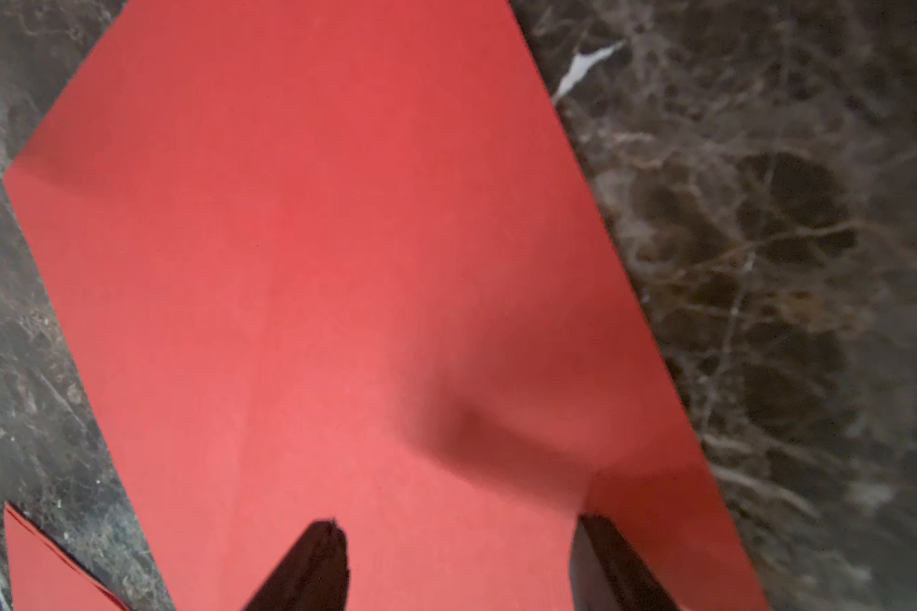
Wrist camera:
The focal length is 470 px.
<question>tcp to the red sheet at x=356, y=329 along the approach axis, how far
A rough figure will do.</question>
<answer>4 centimeters</answer>
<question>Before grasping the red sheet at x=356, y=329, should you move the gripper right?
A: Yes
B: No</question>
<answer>B</answer>
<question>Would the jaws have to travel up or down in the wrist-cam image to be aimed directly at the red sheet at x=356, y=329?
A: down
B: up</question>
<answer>B</answer>
